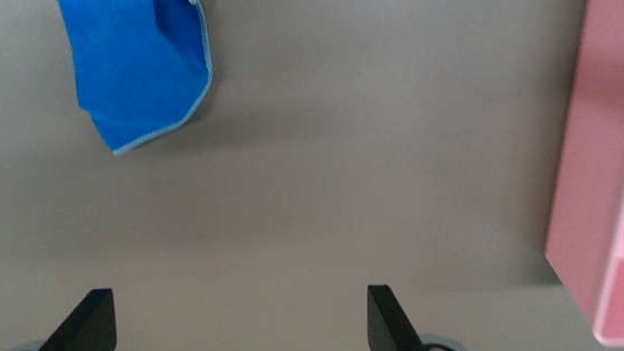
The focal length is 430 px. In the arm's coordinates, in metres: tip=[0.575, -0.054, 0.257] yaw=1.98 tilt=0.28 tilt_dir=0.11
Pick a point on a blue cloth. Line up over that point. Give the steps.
Blue cloth: pixel (137, 31)
Where the gripper would land: (279, 94)
Gap right in the image ≈ -0.121 m
Gap up in the image ≈ 0.063 m
Image right, in the arm's axes = (cos(yaw), sin(yaw)) = (cos(1.98), sin(1.98)) = (-0.398, 0.917)
Image up, in the arm's axes = (-sin(yaw), cos(yaw)) = (-0.917, -0.398)
Move = gap right · image right + gap up · image up = -0.121 · (-0.398, 0.917) + 0.063 · (-0.917, -0.398) = (-0.010, -0.136) m
New position = tip + move = (0.575, -0.054) + (-0.010, -0.136) = (0.565, -0.190) m
Distance to move = √((-0.010)² + (-0.136)²) = 0.136 m
Lined up already (within 0.02 m)? 0.136 ≥ 0.02, so no
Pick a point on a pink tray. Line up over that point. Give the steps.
Pink tray: pixel (585, 237)
Where the gripper would land: (279, 94)
Gap right in the image ≈ 0.274 m
Gap up in the image ≈ -0.111 m
Image right, in the arm's axes = (cos(yaw), sin(yaw)) = (cos(1.98), sin(1.98)) = (-0.398, 0.917)
Image up, in the arm's axes = (-sin(yaw), cos(yaw)) = (-0.917, -0.398)
Move = gap right · image right + gap up · image up = 0.274 · (-0.398, 0.917) + (-0.111) · (-0.917, -0.398) = (-0.007, 0.295) m
New position = tip + move = (0.575, -0.054) + (-0.007, 0.295) = (0.568, 0.241) m
Distance to move = √((-0.007)² + 0.295²) = 0.295 m
Lined up already (within 0.02 m)? 0.295 ≥ 0.02, so no
